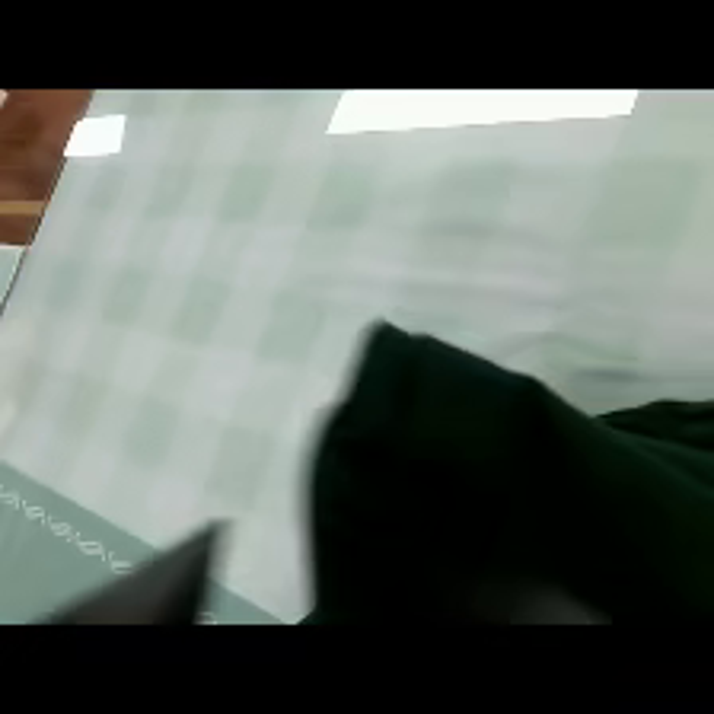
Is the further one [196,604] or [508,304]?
[508,304]

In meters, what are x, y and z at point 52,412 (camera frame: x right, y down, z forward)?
(-0.174, 0.011, 0.494)

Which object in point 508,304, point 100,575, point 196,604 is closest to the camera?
point 196,604

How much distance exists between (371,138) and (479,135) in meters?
0.065

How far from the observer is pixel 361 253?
359mm

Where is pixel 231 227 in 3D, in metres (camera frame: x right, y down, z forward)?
(-0.047, -0.100, 0.431)

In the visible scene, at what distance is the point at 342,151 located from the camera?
1.279 ft

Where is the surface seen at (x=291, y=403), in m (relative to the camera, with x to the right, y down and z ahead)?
(-0.009, 0.003, 0.359)

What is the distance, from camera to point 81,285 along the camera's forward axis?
51.9 centimetres

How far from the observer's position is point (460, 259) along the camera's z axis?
1.054 feet

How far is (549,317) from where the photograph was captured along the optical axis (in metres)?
0.287

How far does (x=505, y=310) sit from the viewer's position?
300mm

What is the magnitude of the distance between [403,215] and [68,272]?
28.9 centimetres

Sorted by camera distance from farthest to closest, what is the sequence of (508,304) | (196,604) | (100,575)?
1. (100,575)
2. (508,304)
3. (196,604)

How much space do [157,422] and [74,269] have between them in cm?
17.5

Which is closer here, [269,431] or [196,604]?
[196,604]

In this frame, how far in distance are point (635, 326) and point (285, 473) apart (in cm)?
16.6

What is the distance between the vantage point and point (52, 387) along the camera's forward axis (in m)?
0.504

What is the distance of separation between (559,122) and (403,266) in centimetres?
8.9

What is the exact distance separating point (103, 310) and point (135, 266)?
0.038 meters

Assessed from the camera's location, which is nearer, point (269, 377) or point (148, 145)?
point (269, 377)

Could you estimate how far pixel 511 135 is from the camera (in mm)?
324

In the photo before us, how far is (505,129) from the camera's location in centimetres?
32.7
